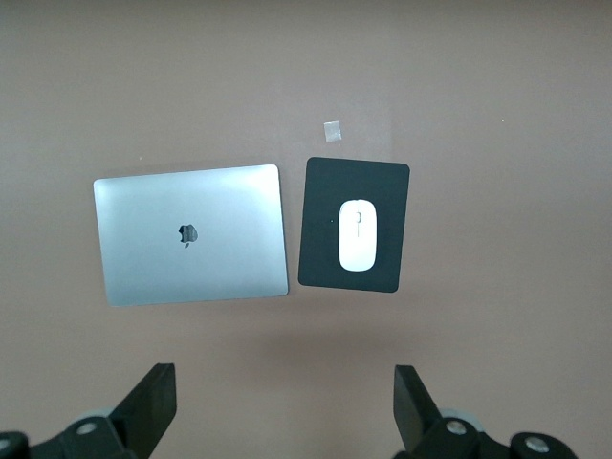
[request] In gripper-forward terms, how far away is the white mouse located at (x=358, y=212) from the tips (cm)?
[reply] 41.6 cm ahead.
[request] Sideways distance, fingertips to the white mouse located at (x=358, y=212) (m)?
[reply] 0.085 m to the right, roughly.
